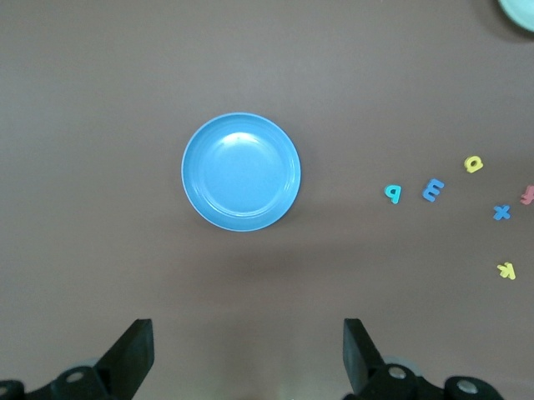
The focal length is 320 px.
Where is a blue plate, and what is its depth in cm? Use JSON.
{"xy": [239, 162], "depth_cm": 55.1}
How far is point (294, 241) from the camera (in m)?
0.58
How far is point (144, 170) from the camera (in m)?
0.56
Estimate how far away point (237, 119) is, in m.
0.53
